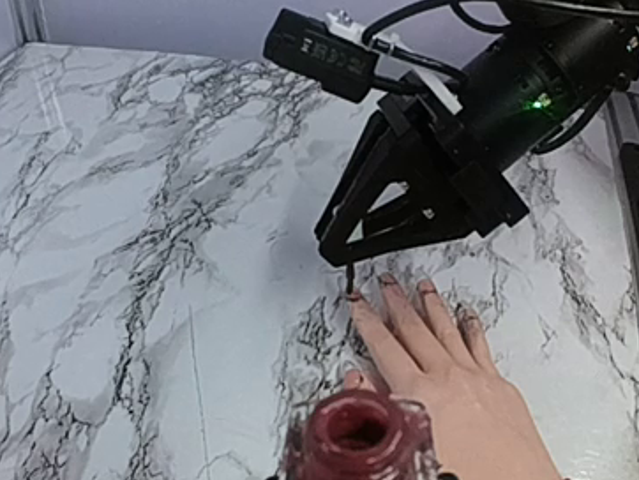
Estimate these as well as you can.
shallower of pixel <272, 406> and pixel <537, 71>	pixel <537, 71>
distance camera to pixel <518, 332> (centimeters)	36.0
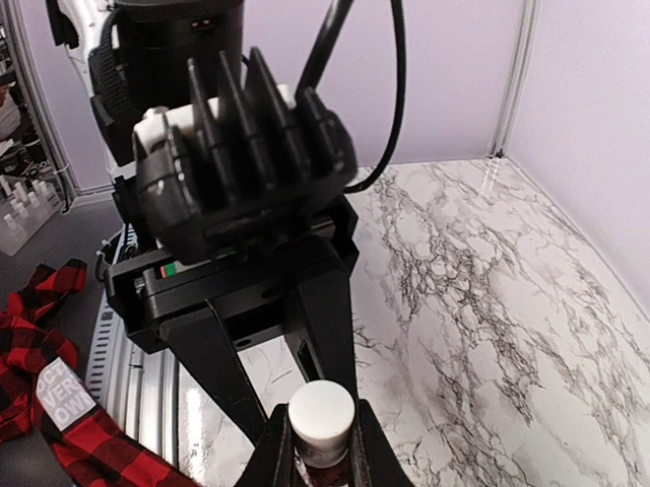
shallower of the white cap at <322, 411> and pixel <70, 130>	white cap at <322, 411>
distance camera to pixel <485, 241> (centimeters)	53.3
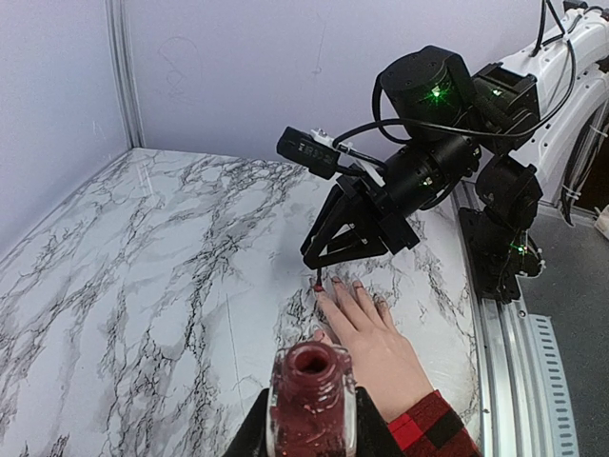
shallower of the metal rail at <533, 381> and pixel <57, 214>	metal rail at <533, 381>
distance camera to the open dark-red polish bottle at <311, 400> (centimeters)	6.4
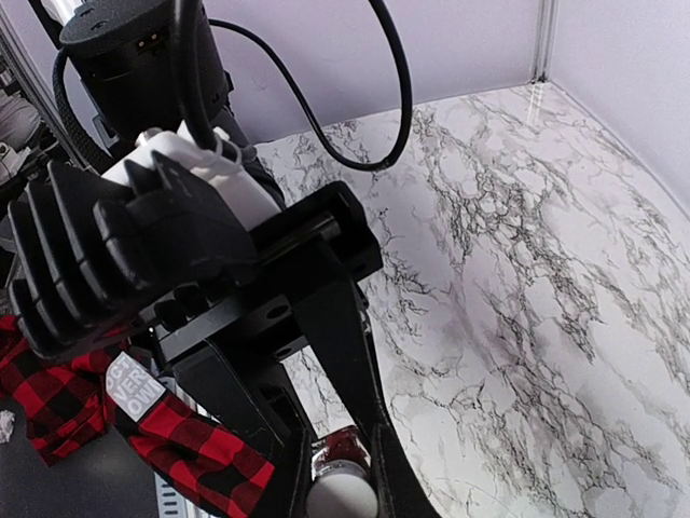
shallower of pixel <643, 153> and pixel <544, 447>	pixel <544, 447>
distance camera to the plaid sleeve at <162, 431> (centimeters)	32.7
